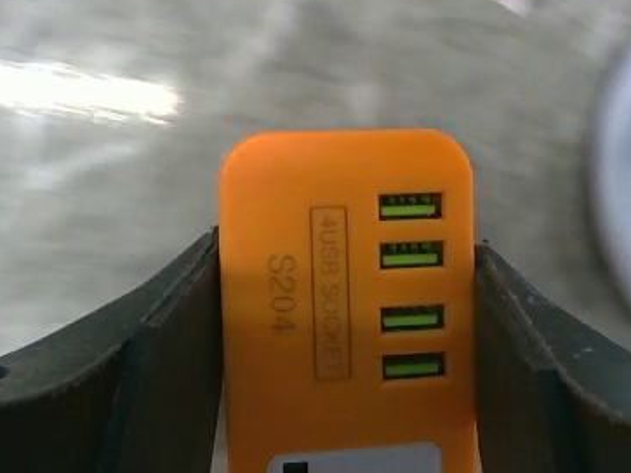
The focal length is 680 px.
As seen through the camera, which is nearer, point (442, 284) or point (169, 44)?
point (442, 284)

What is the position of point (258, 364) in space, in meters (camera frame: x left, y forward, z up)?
(0.010, 0.130, -0.023)

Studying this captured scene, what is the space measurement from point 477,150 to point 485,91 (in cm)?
1.5

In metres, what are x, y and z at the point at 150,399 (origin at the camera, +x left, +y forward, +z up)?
(0.022, 0.095, -0.021)

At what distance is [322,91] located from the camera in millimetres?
158

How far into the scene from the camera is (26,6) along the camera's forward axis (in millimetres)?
147

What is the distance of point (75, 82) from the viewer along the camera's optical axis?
0.494 feet

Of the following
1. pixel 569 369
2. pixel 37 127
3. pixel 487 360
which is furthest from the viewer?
pixel 37 127

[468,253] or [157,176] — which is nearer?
[468,253]

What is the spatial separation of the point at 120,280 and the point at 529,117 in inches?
4.13

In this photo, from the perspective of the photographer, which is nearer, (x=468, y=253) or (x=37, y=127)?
(x=468, y=253)

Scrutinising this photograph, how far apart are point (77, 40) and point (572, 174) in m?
0.122

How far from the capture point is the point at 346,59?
0.518 ft

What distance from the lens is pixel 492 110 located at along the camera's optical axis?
0.164m

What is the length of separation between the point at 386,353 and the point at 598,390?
6.3cm

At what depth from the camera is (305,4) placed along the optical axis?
155 millimetres

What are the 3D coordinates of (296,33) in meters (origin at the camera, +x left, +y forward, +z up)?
(0.004, 0.156, 0.047)

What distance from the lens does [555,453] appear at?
78 mm

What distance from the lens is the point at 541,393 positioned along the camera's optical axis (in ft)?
0.274

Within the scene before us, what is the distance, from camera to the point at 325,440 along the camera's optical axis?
0.437ft

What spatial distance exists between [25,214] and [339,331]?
0.074m

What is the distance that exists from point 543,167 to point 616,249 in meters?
0.027

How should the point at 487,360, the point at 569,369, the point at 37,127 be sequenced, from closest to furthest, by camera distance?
the point at 569,369 → the point at 487,360 → the point at 37,127
